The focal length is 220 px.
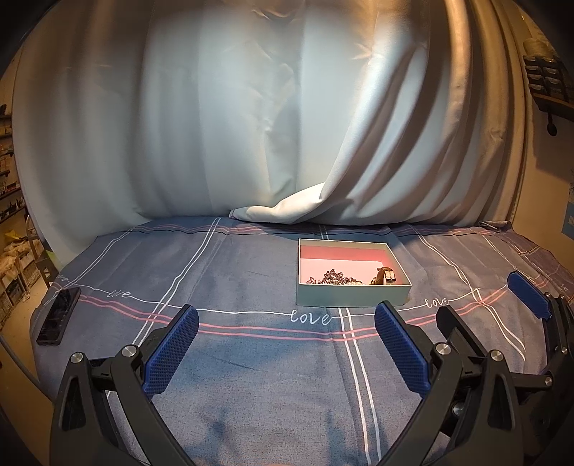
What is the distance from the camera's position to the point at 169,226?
2.016ft

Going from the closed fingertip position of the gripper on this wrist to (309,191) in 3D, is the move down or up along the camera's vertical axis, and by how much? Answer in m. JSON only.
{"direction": "up", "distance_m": 0.151}

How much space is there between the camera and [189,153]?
0.490 meters

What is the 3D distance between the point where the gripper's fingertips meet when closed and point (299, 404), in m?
0.160

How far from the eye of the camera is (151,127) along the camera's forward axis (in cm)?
41.6

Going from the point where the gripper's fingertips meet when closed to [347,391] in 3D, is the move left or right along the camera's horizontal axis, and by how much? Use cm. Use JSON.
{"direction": "right", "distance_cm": 7.2}

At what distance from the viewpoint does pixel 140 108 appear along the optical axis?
37.2cm

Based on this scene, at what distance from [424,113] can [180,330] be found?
0.616 metres

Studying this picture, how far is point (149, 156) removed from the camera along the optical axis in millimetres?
474

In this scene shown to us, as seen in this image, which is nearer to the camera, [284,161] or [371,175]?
[371,175]

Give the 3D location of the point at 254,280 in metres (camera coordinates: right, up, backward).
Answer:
(-0.061, -0.074, -0.412)

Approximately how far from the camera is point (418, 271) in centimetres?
42.1

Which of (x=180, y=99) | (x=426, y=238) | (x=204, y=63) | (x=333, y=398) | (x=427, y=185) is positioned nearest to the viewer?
(x=333, y=398)

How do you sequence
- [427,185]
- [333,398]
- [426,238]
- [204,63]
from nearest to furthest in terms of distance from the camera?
1. [333,398]
2. [204,63]
3. [427,185]
4. [426,238]

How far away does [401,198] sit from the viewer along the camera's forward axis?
1.727 ft

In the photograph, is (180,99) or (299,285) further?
(180,99)

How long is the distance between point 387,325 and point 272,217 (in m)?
0.485

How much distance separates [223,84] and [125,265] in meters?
0.479

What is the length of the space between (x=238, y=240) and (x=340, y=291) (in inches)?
12.32

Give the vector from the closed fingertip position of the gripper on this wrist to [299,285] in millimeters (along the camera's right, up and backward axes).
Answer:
(20, -35, -209)

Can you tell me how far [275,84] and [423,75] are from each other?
344mm

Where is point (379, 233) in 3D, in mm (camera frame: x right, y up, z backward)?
(266, 21, -592)

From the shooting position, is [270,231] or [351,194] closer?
[351,194]

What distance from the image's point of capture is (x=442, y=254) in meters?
0.485

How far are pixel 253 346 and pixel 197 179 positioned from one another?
1.530 feet

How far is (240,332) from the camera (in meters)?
0.296

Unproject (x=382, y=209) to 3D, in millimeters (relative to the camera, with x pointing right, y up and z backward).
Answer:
(253, 83, -541)
